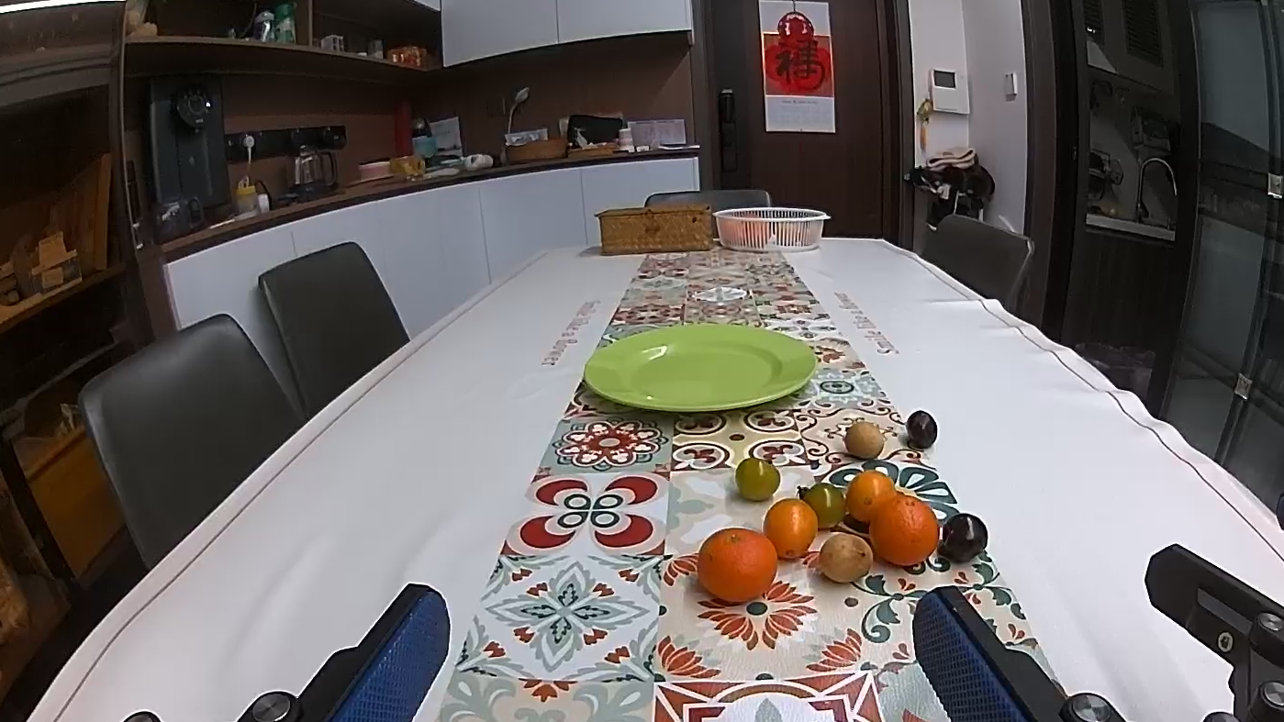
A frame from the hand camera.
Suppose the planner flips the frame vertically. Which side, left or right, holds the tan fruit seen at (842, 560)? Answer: right
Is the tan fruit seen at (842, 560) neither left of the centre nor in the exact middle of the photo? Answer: yes
